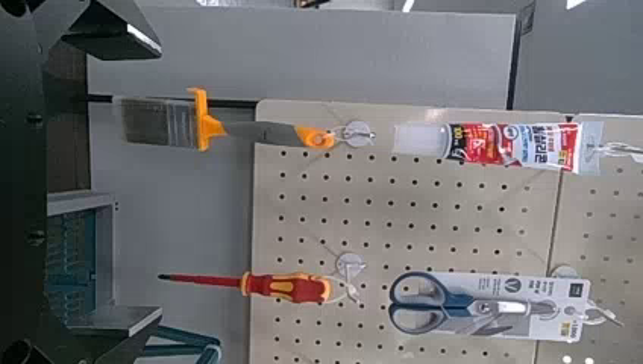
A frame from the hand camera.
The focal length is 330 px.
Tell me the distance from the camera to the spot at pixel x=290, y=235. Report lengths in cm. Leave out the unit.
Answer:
44.6
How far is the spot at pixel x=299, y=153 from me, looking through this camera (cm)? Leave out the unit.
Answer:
43.4
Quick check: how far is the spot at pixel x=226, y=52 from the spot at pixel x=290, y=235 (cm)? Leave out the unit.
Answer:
27.1
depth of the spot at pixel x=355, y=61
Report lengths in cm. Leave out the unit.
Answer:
45.4
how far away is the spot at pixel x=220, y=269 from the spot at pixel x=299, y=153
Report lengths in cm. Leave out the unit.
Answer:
21.6
